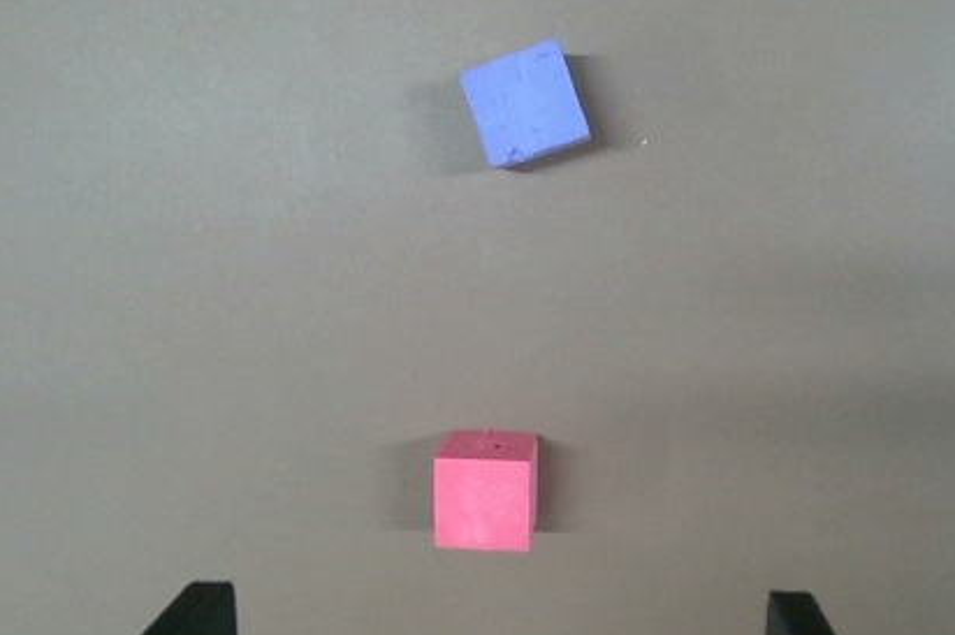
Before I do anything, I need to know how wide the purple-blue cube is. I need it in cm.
~6.0 cm
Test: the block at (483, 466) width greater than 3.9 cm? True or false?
True
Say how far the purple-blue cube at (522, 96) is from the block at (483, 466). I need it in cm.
~22.4 cm
